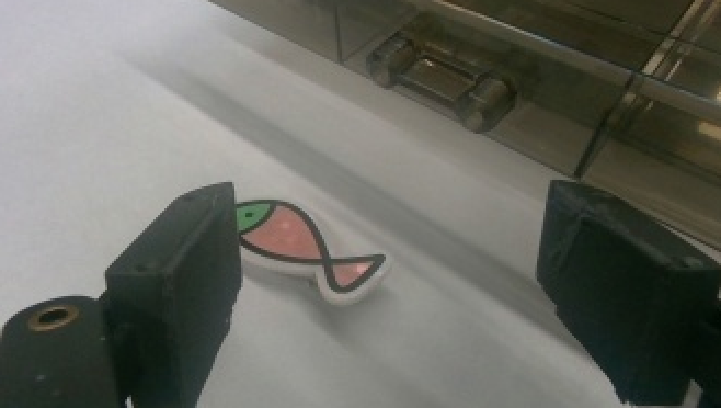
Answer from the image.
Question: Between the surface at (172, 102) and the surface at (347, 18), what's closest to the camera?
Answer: Between the surface at (172, 102) and the surface at (347, 18), the one more in the foreground is the surface at (347, 18).

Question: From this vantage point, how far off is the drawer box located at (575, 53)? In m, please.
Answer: The drawer box located at (575, 53) sits 0.090 metres from the camera.

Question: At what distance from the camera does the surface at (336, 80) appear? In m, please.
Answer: Relative to the camera, the surface at (336, 80) sits at a depth of 0.185 metres.

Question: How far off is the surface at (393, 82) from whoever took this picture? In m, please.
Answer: The surface at (393, 82) is at a depth of 0.111 metres.

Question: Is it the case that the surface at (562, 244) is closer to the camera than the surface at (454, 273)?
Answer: yes

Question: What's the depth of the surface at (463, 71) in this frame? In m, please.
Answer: The surface at (463, 71) lies at roughly 0.106 metres from the camera.

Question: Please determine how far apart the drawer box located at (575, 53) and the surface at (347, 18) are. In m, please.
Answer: The straight-line distance between the drawer box located at (575, 53) and the surface at (347, 18) is 0.057 metres.

